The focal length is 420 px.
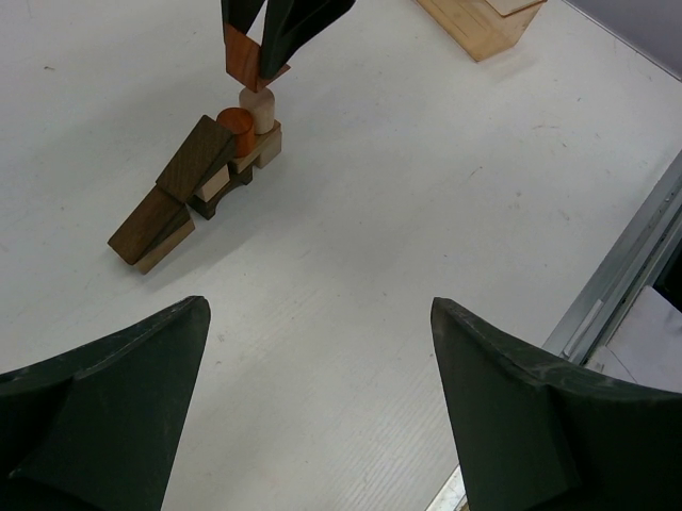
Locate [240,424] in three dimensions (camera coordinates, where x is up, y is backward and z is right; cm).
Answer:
(-12.5, -31.5, -7.0)

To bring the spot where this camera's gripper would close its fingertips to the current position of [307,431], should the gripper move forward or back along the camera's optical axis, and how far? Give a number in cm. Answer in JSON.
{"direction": "forward", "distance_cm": 17.0}

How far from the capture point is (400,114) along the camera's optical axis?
45.8cm

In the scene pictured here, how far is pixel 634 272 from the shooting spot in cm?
42.2

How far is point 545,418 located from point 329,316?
0.959 ft

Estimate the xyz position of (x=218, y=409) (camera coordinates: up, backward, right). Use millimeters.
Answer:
(-114, -317, -87)

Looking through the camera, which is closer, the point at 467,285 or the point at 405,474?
the point at 405,474

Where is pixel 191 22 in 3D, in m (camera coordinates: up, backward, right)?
(0.267, -0.467, -0.160)

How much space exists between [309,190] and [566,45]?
1.383ft

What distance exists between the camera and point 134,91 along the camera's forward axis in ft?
1.38

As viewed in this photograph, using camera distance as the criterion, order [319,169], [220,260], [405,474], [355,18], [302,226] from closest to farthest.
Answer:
[405,474]
[220,260]
[302,226]
[319,169]
[355,18]

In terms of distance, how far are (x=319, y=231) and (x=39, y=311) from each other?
0.774 ft

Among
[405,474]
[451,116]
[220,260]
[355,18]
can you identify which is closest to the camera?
[405,474]

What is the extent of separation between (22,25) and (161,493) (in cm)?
52.2

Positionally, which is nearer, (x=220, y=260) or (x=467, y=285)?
(x=220, y=260)

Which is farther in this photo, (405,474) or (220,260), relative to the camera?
(220,260)

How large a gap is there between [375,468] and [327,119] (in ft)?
1.09

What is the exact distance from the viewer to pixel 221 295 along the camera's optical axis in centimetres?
35.1

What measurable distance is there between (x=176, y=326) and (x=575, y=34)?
0.66m

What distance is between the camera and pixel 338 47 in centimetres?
48.5

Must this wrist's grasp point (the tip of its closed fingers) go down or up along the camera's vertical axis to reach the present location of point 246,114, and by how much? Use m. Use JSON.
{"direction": "up", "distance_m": 0.133}

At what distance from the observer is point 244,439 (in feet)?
1.02

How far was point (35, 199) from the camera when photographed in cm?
36.0

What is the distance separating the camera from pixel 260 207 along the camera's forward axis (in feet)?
1.28

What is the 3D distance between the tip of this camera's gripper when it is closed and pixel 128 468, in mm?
76

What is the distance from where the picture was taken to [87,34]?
0.44 m

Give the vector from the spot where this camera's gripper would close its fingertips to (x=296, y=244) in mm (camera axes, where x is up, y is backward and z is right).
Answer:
(31, -230, -27)
